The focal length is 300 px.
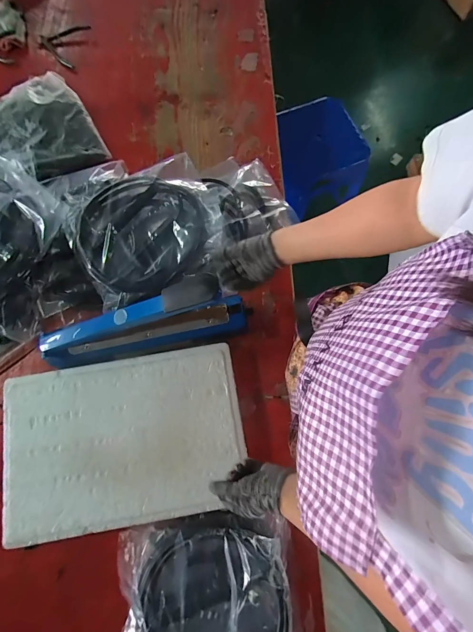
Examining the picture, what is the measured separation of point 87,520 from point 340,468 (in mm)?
502

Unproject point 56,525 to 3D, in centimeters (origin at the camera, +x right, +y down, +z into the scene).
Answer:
(-30.8, 35.9, 51.9)

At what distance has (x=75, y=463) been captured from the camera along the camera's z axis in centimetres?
54.0

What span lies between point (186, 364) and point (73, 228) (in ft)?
1.15

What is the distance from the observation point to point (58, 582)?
21.65 inches

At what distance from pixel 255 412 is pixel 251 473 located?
0.17m

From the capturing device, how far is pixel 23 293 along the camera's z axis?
61.9cm

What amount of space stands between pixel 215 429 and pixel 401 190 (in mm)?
469

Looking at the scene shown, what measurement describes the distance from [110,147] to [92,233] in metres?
0.32

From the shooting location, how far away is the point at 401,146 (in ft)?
5.39

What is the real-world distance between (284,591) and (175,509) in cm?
21.2

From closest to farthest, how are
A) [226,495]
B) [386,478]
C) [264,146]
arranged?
[386,478], [226,495], [264,146]

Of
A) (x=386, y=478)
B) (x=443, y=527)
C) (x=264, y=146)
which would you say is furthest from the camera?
(x=264, y=146)

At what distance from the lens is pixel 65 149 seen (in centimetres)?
72.5

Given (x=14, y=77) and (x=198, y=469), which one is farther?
(x=14, y=77)

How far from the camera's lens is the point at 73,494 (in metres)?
0.52

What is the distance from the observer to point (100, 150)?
73.6cm

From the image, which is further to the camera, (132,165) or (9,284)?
(132,165)

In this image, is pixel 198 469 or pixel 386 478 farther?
pixel 198 469

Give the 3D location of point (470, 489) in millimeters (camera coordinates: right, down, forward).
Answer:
(143, 106, 186)

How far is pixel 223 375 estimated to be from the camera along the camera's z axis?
1.883 ft

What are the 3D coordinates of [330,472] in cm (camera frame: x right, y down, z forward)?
(7.2, 11.9, 23.1)

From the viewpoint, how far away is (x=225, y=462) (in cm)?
53.4
